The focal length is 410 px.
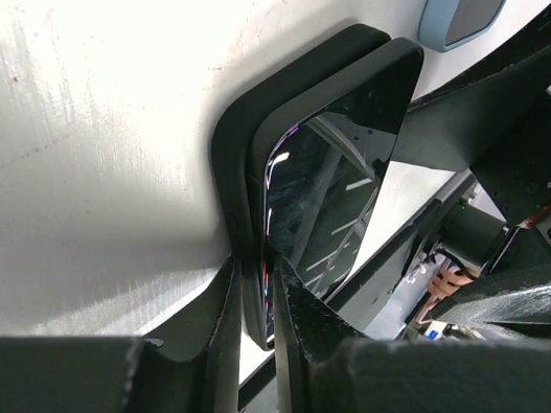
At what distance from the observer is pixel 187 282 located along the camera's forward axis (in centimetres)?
13.4

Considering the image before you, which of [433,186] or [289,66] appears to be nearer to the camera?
[289,66]

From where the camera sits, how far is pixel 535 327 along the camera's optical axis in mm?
155

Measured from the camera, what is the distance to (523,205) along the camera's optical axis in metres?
0.193

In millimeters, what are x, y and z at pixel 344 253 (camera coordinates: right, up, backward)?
(32, -22, -194)

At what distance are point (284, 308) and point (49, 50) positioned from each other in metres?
0.069

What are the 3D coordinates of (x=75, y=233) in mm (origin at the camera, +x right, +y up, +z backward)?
(-43, -6, -87)

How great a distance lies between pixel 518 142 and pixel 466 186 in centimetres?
36.0

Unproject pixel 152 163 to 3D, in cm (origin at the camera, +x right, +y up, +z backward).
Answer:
(-2.9, 1.0, -9.5)

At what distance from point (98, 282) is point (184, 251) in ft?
0.095

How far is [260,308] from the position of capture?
0.160 metres

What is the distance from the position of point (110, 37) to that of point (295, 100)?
4.9 cm

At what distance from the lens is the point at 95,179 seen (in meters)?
0.085

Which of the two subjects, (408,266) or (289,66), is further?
(408,266)

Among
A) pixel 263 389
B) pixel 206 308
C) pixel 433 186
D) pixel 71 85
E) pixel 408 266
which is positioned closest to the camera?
pixel 71 85

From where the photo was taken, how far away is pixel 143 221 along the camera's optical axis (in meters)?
0.103

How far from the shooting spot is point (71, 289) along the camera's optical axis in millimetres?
94

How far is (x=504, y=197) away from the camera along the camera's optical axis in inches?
7.92

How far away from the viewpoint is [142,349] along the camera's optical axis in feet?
0.120

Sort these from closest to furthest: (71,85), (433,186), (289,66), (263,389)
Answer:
(71,85), (289,66), (263,389), (433,186)

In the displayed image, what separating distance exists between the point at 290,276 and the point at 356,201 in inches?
2.20

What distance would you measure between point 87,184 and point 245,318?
0.365 ft
